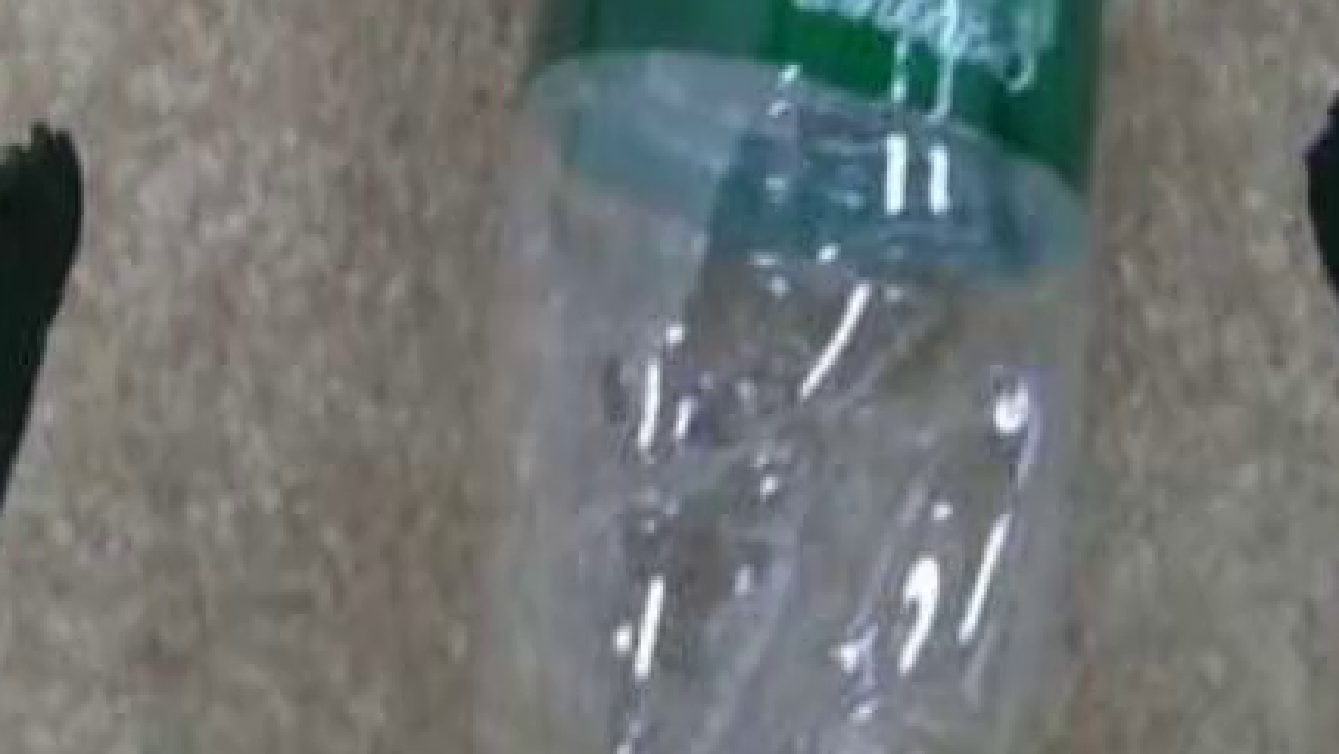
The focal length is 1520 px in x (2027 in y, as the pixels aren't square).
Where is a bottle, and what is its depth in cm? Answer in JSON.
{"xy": [792, 310], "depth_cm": 14.5}
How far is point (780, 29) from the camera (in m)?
0.141
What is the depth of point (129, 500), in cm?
20.7
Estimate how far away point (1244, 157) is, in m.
0.195
